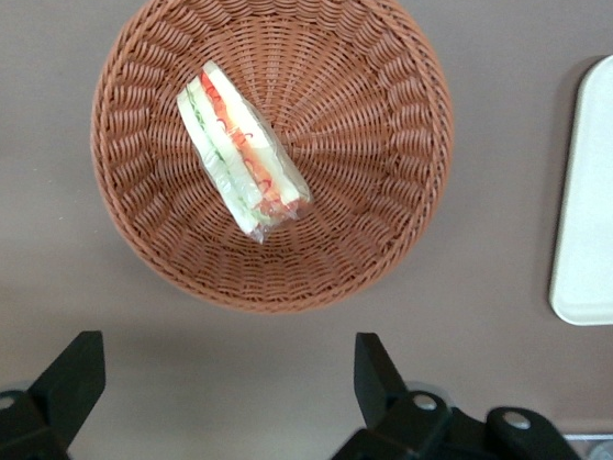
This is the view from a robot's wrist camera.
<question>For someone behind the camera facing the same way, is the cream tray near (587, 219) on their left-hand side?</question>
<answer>no</answer>
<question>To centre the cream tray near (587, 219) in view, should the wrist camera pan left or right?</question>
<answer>right</answer>
